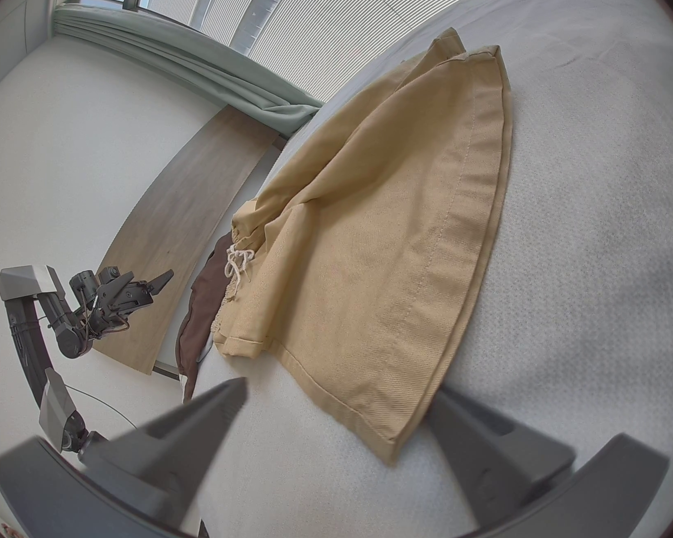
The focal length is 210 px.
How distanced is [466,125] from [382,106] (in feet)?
0.221

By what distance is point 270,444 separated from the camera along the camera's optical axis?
120 mm

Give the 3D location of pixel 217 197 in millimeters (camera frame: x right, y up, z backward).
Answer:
(-590, 358, -938)

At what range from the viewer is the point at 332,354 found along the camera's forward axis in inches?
4.68

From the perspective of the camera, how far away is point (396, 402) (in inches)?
3.03

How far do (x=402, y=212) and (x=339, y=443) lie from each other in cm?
13.2

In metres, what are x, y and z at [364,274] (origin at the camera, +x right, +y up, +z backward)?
(0.018, -0.003, -0.131)

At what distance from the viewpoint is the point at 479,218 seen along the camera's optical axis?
0.277 feet

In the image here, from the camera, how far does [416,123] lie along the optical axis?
0.452ft

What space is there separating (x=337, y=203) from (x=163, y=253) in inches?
36.87

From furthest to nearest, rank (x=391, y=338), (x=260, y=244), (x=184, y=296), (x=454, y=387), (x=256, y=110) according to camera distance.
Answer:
(x=256, y=110), (x=184, y=296), (x=260, y=244), (x=391, y=338), (x=454, y=387)

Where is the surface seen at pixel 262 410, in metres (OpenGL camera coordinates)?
(-0.059, -0.115, -0.147)

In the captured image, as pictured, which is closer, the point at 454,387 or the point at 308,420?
the point at 454,387

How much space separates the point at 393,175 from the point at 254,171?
1.159m

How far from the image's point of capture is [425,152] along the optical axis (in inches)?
5.11

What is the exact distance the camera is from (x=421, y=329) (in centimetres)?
8.6

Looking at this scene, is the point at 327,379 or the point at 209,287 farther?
the point at 209,287

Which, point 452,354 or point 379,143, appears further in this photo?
point 379,143

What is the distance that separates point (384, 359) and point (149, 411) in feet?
3.891

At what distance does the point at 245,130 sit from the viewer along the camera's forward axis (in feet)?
3.523

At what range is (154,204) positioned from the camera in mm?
755

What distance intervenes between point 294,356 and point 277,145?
140.0 cm

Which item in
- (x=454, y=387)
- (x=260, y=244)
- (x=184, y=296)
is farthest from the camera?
(x=184, y=296)
